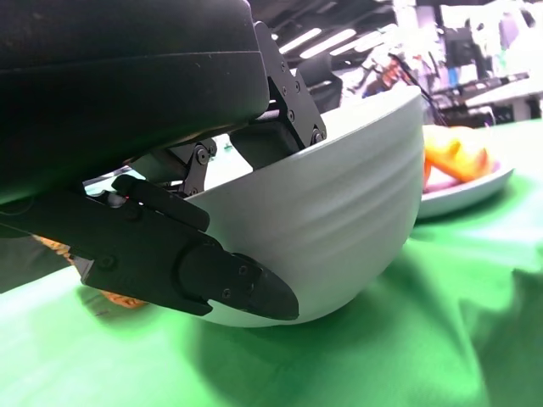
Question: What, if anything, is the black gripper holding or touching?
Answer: The gripper is grasping the side of a white bowl.

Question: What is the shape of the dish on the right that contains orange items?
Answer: Round and shallow

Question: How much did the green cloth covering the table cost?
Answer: The price of the green cloth cannot be determined from the photo.

Question: What's the depth to the point at (x=4, y=326)?
Answer: 33.6 cm

Question: Is the white bowl located at (x=340, y=220) less than 10 cm away from where the picture was taken? Return a boolean.
Answer: false

